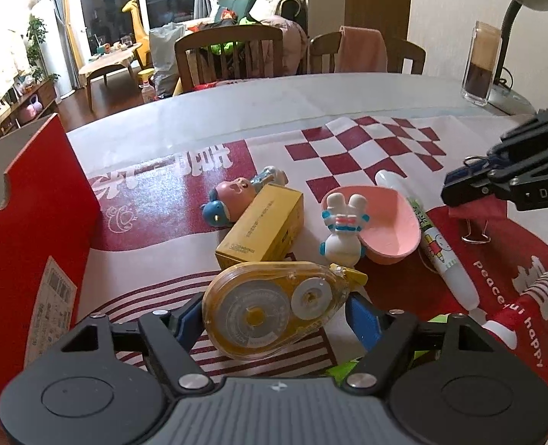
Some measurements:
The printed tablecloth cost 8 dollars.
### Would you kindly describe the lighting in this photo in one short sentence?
The scene is brightly and fairly evenly lit.

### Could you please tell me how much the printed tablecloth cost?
8 dollars

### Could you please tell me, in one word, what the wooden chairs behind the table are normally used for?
Sitting

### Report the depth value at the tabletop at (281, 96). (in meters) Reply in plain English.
From the viewpoint of this photo, the tabletop at (281, 96) is 0.402 meters away.

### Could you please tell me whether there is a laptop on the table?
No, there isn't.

